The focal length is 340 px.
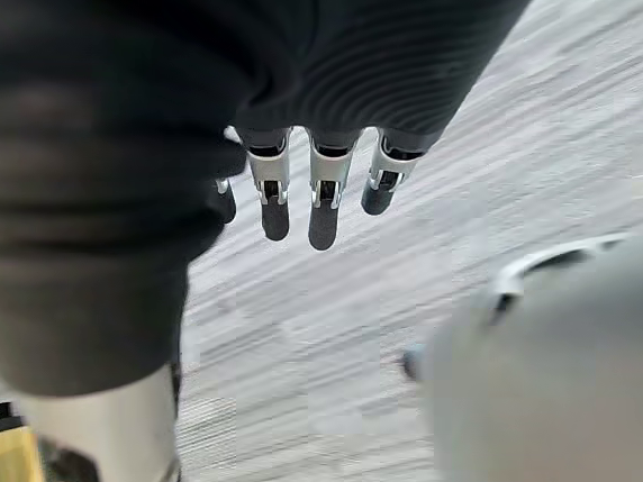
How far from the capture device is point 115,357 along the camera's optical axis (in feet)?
0.162

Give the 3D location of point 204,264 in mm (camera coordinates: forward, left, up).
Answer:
(717, 254, -50)

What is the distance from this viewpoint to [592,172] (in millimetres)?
480

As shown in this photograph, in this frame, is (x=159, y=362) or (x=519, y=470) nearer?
(x=159, y=362)

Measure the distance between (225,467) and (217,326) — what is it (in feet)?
0.865

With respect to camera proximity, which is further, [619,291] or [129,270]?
[619,291]

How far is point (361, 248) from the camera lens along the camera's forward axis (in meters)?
0.588

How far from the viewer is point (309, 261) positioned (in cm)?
62.3

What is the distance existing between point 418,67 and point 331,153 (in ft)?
0.206

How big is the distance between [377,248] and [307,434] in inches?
13.35

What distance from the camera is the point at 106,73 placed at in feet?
0.112

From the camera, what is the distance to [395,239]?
22.32 inches

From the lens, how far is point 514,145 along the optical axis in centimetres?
52.0

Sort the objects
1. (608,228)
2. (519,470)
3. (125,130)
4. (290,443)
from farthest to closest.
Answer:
(290,443) > (608,228) > (519,470) > (125,130)

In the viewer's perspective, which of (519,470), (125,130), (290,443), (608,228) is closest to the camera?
(125,130)

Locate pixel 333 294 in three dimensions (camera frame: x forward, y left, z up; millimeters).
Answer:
(595, -20, -94)

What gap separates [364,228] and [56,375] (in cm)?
55.7

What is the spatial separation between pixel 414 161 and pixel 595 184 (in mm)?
492

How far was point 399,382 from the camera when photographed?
1.734 ft

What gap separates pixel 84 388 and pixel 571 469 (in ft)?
0.706

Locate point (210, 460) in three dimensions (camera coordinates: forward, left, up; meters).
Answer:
(0.637, 0.215, -0.426)

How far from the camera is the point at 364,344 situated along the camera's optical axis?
0.559 m

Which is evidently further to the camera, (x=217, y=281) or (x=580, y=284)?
(x=217, y=281)
